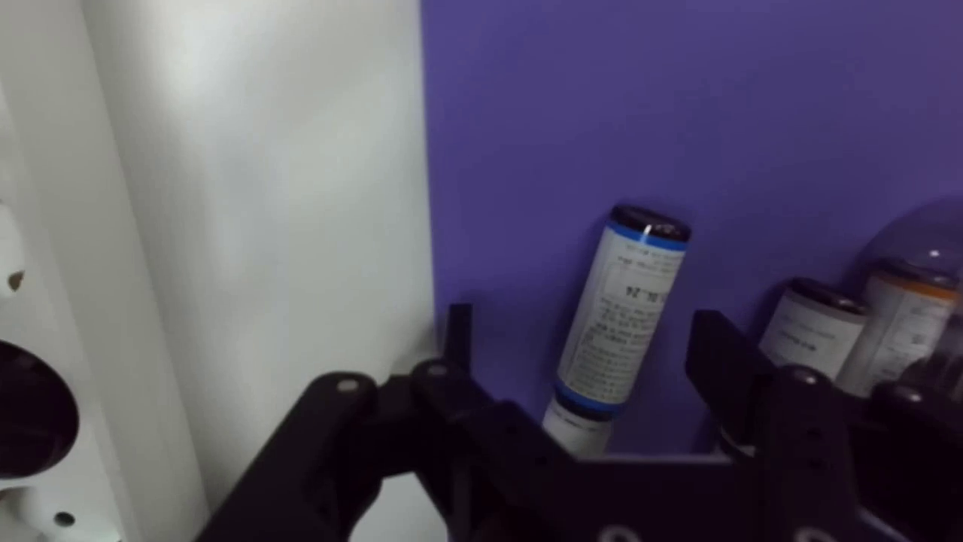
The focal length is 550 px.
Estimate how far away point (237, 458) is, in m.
0.188
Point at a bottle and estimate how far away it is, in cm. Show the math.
Pixel: (621, 317)
Edge pixels: (572, 319), (649, 345)
Size in the image = √((649 - 572)² + (345 - 319)²) = 81 px
Real size ≈ 2.4 cm
Distance = focal length × real size / size in the image = 550 × 2.4 / 81 = 16.3 cm
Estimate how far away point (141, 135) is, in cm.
15.2
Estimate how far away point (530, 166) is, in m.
0.165
